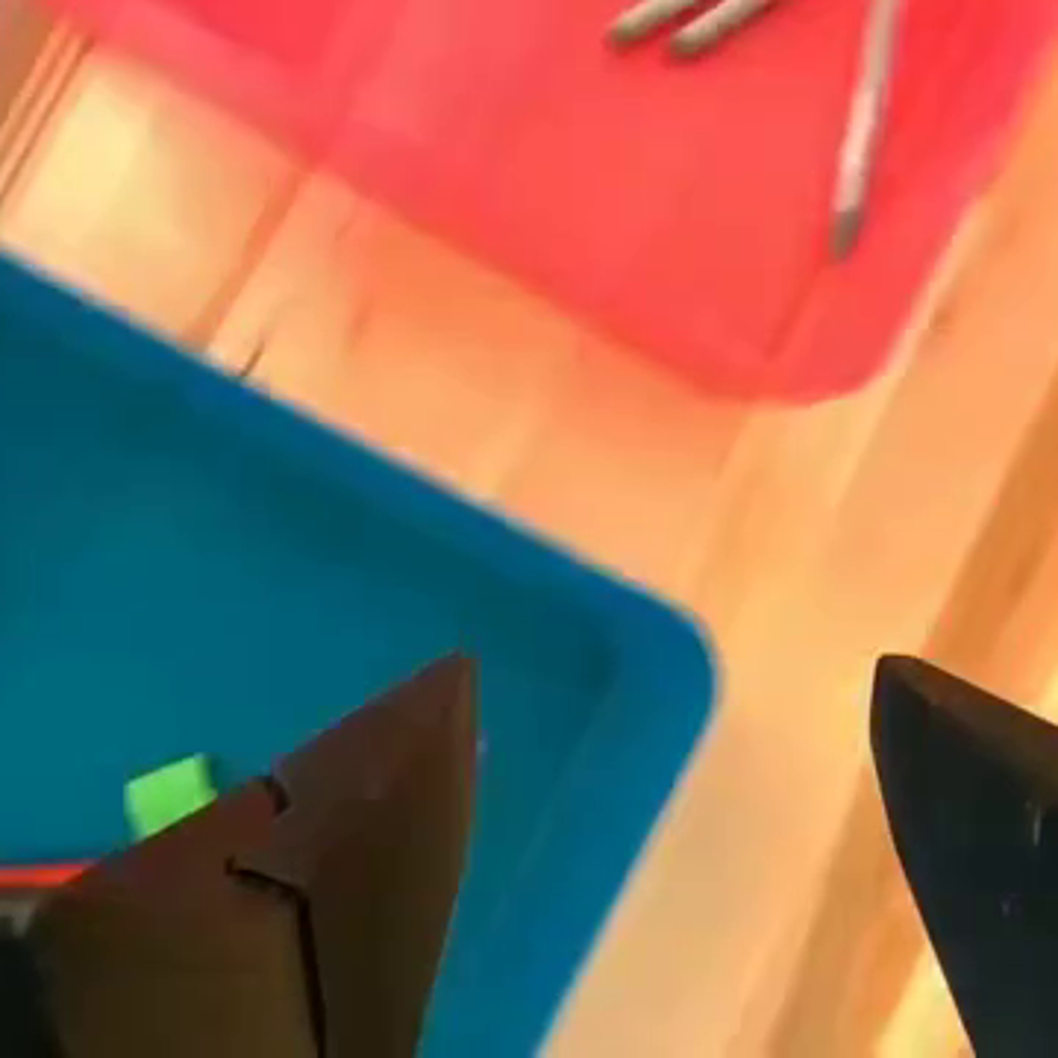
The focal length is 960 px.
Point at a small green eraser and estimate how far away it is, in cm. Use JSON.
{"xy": [166, 794], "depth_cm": 25.2}
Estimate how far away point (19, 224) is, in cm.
25.6
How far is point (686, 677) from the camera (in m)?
0.227
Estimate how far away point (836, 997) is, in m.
0.283
